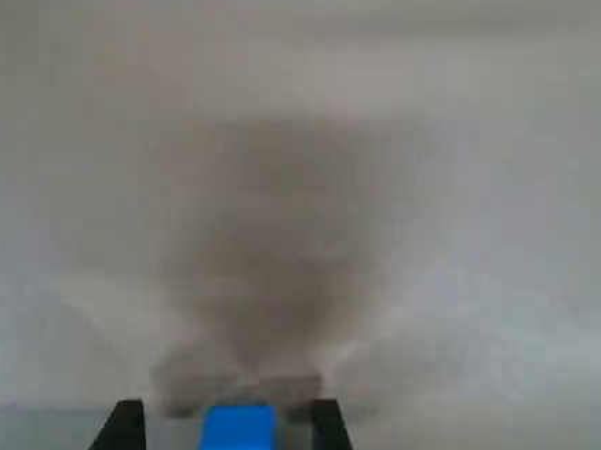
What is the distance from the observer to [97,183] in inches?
5.41

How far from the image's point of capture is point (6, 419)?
0.508 ft

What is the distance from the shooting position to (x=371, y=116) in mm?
136

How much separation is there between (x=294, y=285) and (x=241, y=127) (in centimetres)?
4.5

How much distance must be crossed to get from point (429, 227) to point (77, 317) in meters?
0.10

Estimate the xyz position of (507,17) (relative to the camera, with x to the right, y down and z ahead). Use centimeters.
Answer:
(4.9, -5.0, 13.2)

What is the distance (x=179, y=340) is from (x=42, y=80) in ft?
0.26

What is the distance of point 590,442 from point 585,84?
0.345 feet

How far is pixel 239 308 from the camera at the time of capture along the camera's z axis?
14.9 cm

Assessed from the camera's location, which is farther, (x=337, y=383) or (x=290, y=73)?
(x=337, y=383)

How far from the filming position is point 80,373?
152 mm

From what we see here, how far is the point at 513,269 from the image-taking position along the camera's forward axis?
149 millimetres

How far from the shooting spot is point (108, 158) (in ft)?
0.45

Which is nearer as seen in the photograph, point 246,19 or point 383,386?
point 246,19

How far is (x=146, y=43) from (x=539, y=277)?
12.0 cm

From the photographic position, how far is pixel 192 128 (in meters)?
0.14

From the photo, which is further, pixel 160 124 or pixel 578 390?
pixel 578 390

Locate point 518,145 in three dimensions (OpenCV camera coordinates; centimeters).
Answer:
(5.5, -2.0, 14.0)

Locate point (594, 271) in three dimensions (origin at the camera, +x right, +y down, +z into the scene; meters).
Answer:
(0.080, 0.013, 0.150)

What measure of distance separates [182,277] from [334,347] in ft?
0.15

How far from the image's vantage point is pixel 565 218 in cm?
14.6
